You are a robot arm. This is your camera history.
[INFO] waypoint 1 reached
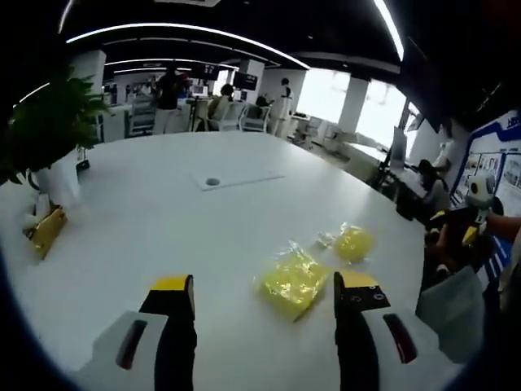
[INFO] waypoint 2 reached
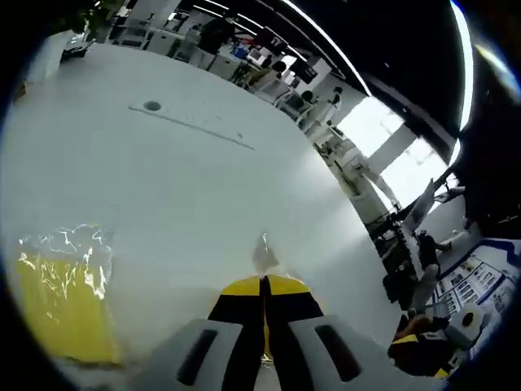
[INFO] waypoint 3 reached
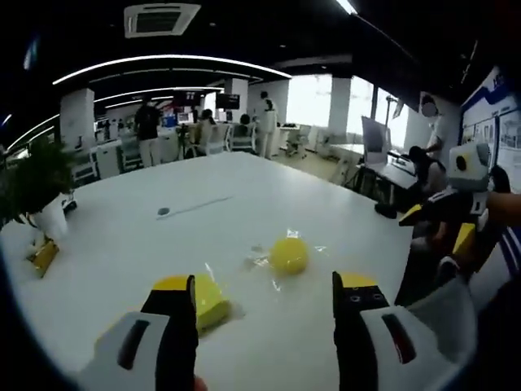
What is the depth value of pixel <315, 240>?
41.0 cm

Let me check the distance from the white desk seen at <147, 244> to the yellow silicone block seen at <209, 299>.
24.3 cm

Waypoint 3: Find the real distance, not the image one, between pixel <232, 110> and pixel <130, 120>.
397.7 cm

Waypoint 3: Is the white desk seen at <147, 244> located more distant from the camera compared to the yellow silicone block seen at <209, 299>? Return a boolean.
true

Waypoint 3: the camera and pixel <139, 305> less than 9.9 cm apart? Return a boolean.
false

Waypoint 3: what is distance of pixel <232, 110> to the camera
371.1 cm

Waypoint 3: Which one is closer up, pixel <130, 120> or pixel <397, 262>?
pixel <397, 262>

